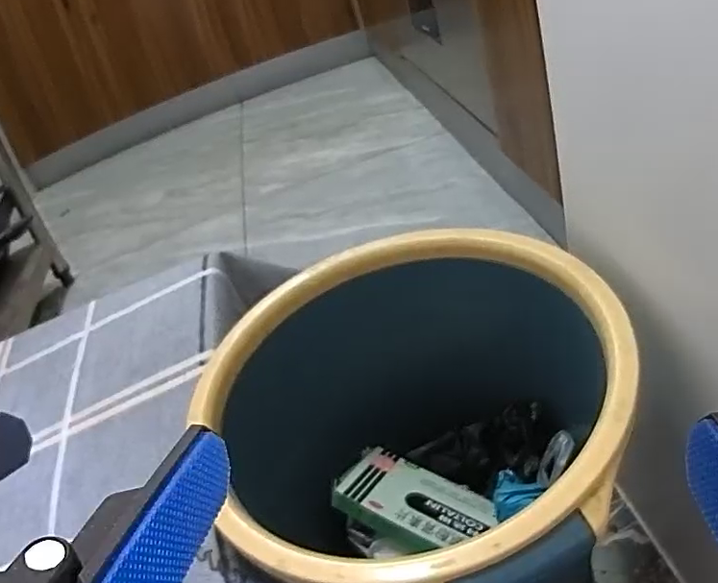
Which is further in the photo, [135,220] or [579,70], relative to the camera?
[135,220]

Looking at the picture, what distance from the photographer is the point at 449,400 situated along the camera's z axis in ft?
1.501

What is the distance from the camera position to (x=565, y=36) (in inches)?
11.25

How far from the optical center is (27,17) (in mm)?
1457

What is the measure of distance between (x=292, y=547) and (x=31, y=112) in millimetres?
1853

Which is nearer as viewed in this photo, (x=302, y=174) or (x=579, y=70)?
(x=579, y=70)

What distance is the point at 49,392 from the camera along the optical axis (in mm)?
465

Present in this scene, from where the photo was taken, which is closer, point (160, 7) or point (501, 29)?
point (501, 29)

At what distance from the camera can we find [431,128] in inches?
47.36

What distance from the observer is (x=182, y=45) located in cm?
162.4

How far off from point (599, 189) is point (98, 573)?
1.050 ft

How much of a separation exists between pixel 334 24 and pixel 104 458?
160.2 centimetres

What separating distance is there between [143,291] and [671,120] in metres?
0.472

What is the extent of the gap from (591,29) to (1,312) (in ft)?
3.288

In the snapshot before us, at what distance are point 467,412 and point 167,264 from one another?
2.537 ft

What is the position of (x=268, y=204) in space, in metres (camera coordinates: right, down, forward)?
(-0.179, -0.168, 1.137)

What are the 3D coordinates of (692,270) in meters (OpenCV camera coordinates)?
(0.156, -0.009, 0.246)

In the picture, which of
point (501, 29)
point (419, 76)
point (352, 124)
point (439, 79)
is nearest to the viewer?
point (501, 29)

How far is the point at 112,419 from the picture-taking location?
0.411 metres

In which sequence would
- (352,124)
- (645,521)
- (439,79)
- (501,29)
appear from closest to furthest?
(645,521)
(501,29)
(439,79)
(352,124)

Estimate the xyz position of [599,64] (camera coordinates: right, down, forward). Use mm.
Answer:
(118, -115, 262)

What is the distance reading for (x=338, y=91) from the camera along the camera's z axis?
61.27 inches

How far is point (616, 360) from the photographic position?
0.271 meters
